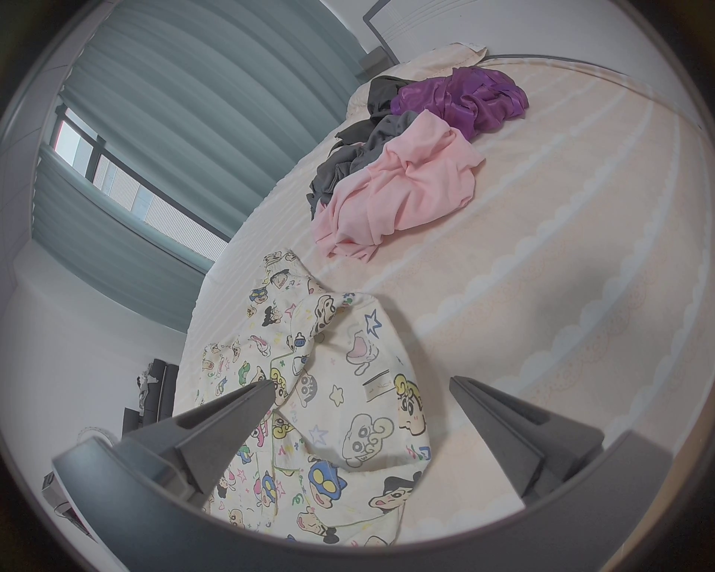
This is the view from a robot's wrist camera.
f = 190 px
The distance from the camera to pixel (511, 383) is 0.101m.
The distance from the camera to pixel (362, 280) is 0.233m.
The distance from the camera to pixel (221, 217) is 1.319m.
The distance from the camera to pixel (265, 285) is 0.383m.
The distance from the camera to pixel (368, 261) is 0.241m.
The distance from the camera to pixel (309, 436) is 0.174m.
